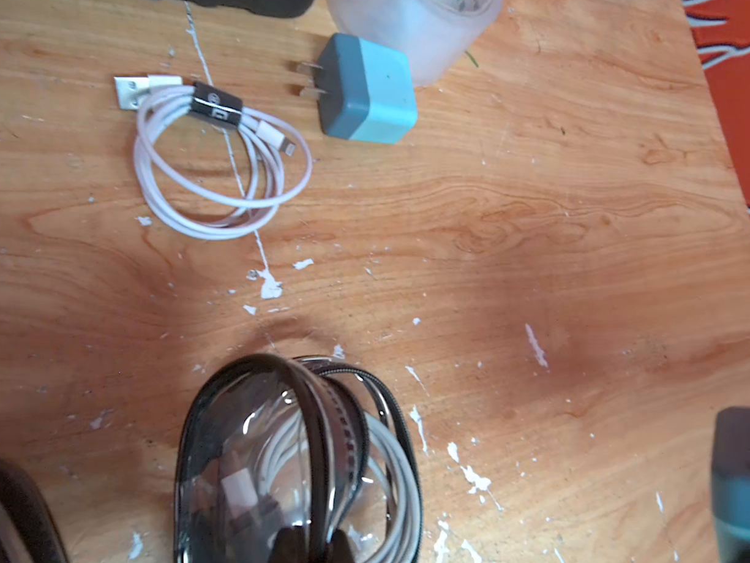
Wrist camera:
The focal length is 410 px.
Input: Could you tell me the width of the plug seen at 365,93?
Options: 0.3 inches | 2.1 inches | 0.6 inches | 1.1 inches
Output: 2.1 inches
Input: Estimate depth: the plug seen at 365,93.
Options: 32.9 inches | 12.6 inches | 20.4 inches | 7.8 inches
Output: 7.8 inches
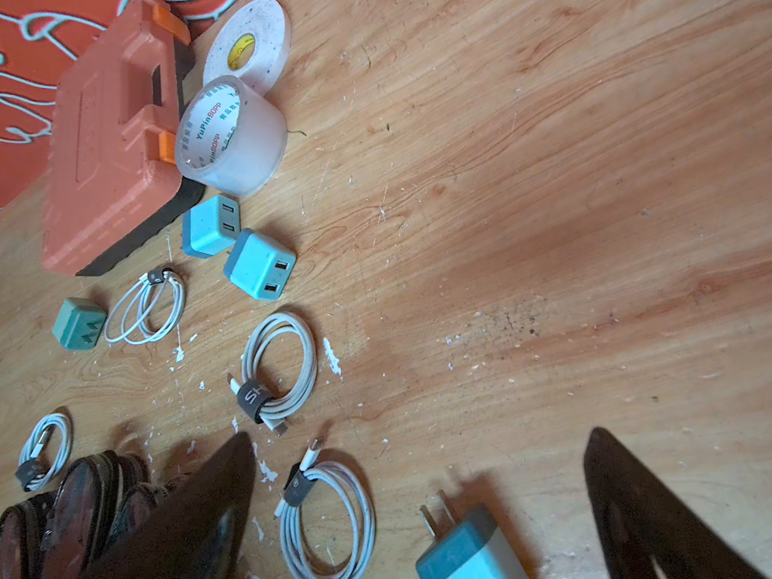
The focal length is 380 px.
Input: Could you tell me the width of the teal plug seen at 79,322?
Options: 2.0 inches | 1.1 inches
Output: 2.0 inches
Input: Estimate depth: the teal plug seen at 79,322.
Options: 15.7 inches | 7.8 inches | 1.9 inches | 3.9 inches
Output: 15.7 inches
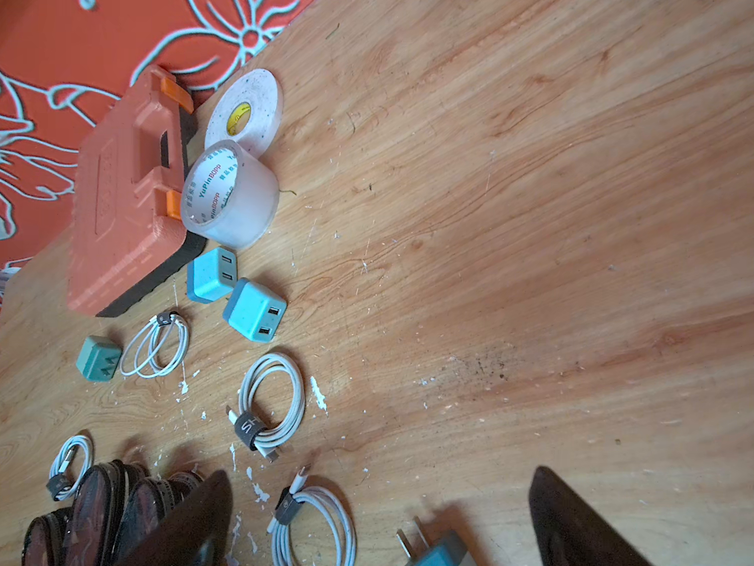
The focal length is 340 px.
Input: Estimate depth: the teal plug seen at 99,355.
Options: 7.7 inches | 33.6 inches | 16.1 inches | 3.7 inches
Output: 16.1 inches
